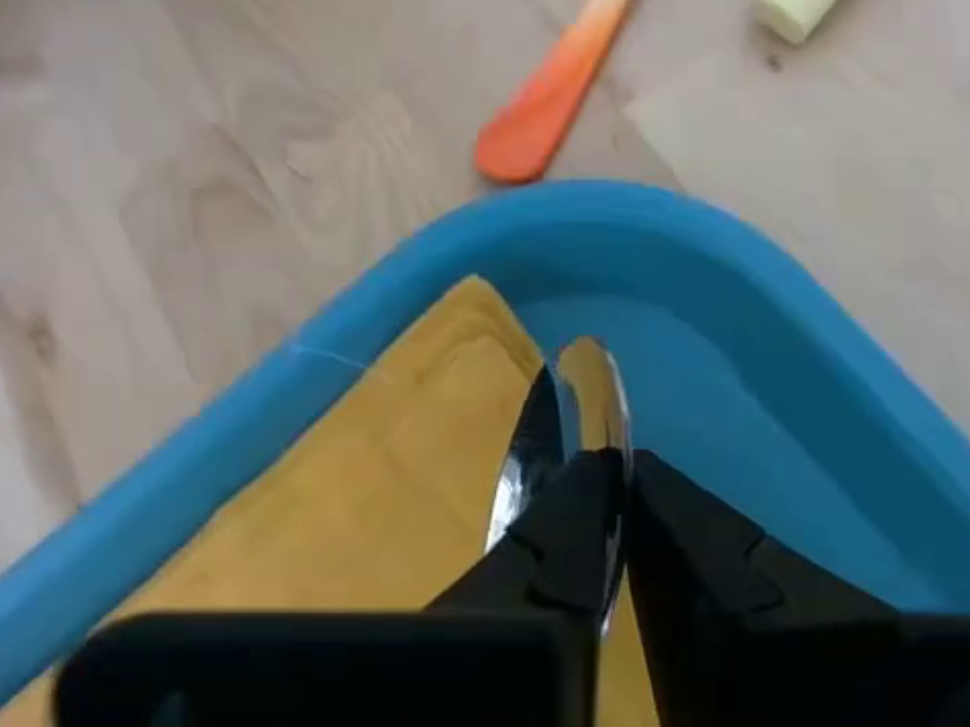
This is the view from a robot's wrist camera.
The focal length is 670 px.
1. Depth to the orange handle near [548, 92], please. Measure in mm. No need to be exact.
183 mm
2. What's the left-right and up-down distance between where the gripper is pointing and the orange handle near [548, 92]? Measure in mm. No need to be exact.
Left by 10 mm, then up by 62 mm
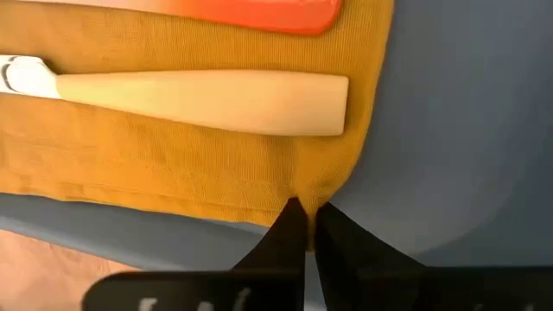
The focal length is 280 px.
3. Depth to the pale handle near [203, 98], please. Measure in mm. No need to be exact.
97 mm
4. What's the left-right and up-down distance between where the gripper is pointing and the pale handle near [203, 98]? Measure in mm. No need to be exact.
Left by 36 mm, then up by 42 mm
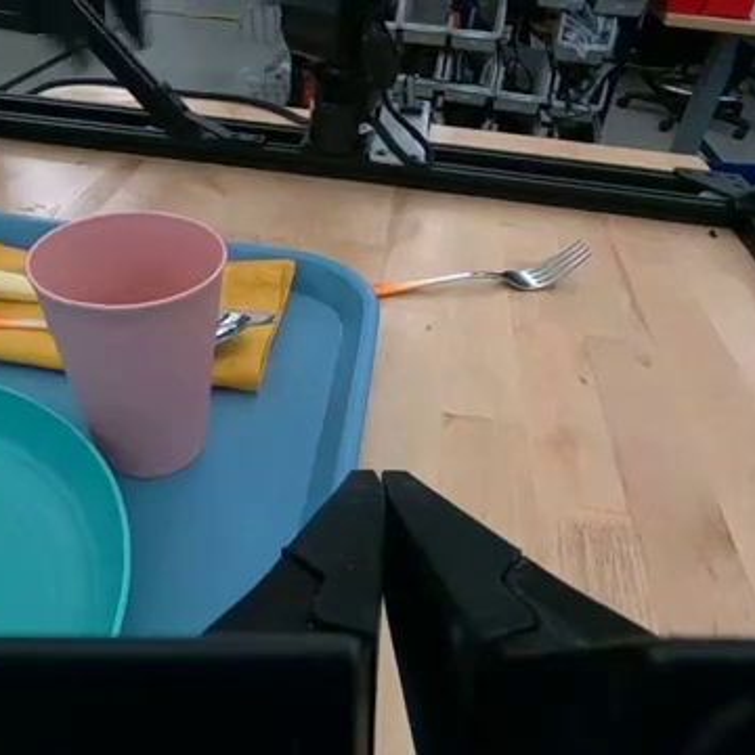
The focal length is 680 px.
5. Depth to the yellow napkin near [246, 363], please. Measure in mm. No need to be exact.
390 mm
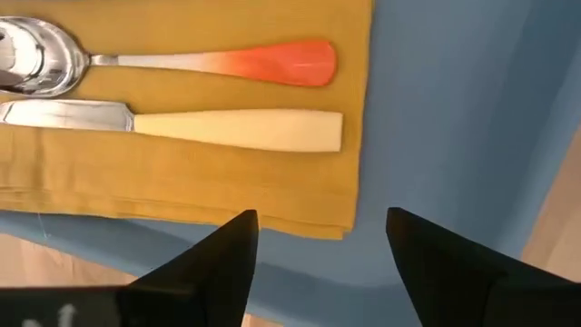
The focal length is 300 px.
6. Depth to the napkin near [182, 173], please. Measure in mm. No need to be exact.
154 mm
